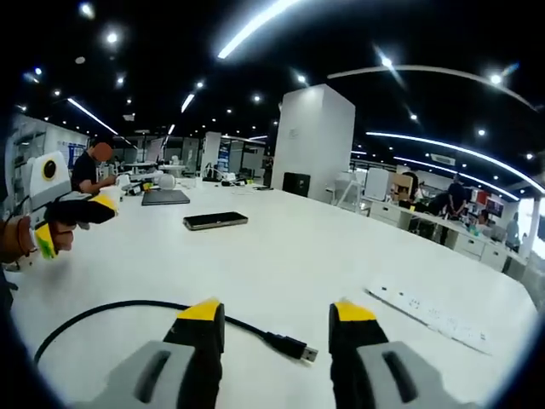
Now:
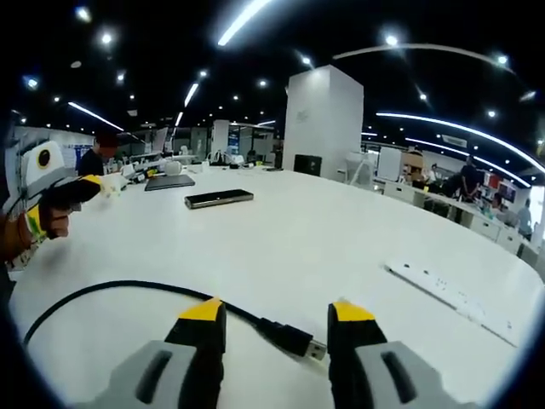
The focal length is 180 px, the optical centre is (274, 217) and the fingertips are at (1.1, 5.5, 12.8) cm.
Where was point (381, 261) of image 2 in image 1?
[363, 284]
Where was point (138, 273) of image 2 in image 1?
[145, 293]
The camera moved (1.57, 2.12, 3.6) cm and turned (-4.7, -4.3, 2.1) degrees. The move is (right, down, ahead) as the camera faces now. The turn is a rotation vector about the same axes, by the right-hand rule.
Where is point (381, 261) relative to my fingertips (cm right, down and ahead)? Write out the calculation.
Same point in image 1: (363, 284)
Lens distortion: too large to triangulate
Estimated depth ≈ 21.7 cm
Right of the camera ≈ 15.3 cm
Down from the camera ≈ 6.2 cm
From the fingertips = (right, down, depth) - fingertips = (15.3, 6.2, 21.7) - (1.1, 5.5, 12.8) = (14.2, 0.7, 8.9) cm
Would the fingertips close on that exact spot? no
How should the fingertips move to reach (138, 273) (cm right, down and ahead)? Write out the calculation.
Same point in image 1: (145, 293)
Lens distortion: too large to triangulate
Estimated depth ≈ 15.2 cm
Right of the camera ≈ -15.3 cm
Down from the camera ≈ 6.3 cm
From the fingertips = (right, down, depth) - fingertips = (-15.3, 6.3, 15.2) - (1.1, 5.5, 12.8) = (-16.4, 0.8, 2.4) cm
Would the fingertips close on that exact spot? no
